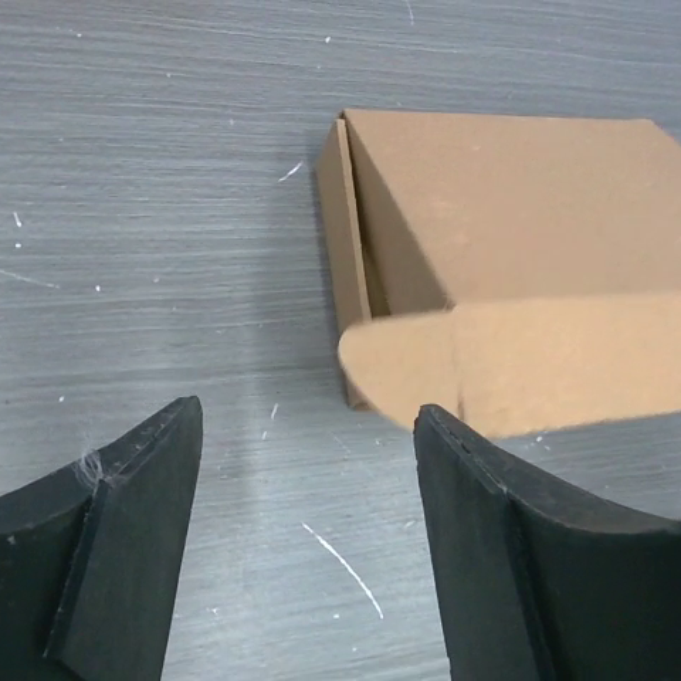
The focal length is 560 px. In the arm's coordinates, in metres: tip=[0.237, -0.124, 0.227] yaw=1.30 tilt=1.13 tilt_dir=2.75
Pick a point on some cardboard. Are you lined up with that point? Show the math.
Cardboard: pixel (539, 273)
Where the gripper would land if lowered vertically: (221, 446)
Gap right in the picture ≈ 0.137 m
Gap up in the picture ≈ 0.079 m
Picture right, in the arm's axes = (cos(yaw), sin(yaw)) = (cos(1.30), sin(1.30)) = (0.267, 0.964)
Picture up, in the arm's axes = (-sin(yaw), cos(yaw)) = (-0.964, 0.267)
Move = gap right × picture right + gap up × picture up = 0.137 × (0.267, 0.964) + 0.079 × (-0.964, 0.267) = (-0.040, 0.153) m
Target = tip + move = (0.237, -0.124) + (-0.040, 0.153) = (0.197, 0.029) m
Length of the move = √((-0.040)² + 0.153²) = 0.158 m
Lined up (within 0.02 m)? 0.158 ≥ 0.02, so no
